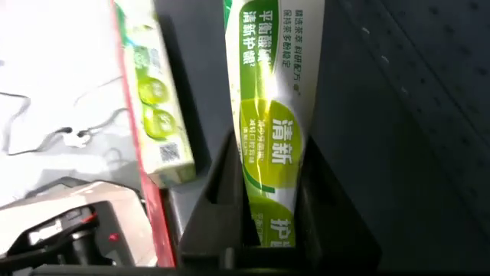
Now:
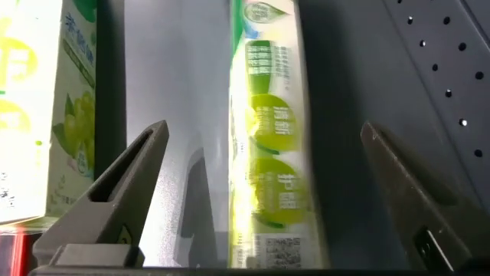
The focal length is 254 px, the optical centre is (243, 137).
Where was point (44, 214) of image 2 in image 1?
[192, 162]
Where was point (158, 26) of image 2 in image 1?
[205, 57]
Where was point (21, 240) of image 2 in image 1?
[158, 193]
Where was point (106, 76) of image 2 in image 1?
[181, 93]
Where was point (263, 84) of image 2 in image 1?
hidden
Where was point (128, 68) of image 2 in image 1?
[193, 87]
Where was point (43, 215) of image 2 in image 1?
[192, 163]
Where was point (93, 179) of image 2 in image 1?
hidden
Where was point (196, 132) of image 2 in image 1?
hidden
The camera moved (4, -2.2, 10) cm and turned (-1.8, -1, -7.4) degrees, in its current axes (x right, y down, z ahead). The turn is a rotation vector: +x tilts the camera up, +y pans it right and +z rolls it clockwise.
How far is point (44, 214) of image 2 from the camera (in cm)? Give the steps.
Same point in image 1: (192, 162)
Lens distortion: small
Without the rotation = (192, 162) rotated by (1.8, 1, 7.4) degrees = (194, 147)
Shift in x = 194 - 44 = 150 px
Pixels from centre = 194 - 243 = -49 px
Depth = (focal length * move right - pixels from centre * move ahead) / shift = (254 * 4 - (-49) * 10) / 150 = (1016 - (-490)) / 150 = 1506 / 150 = 10.0 cm
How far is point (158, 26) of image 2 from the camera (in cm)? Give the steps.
Same point in image 1: (205, 57)
Lens distortion: small
Without the rotation = (205, 57) rotated by (1.8, 1, 7.4) degrees = (220, 44)
Shift in x = 220 - 158 = 62 px
Pixels from centre = 220 - 243 = -23 px
Depth = (focal length * move right - pixels from centre * move ahead) / shift = (254 * 4 - (-23) * 10) / 62 = (1016 - (-230)) / 62 = 1246 / 62 = 20.1 cm
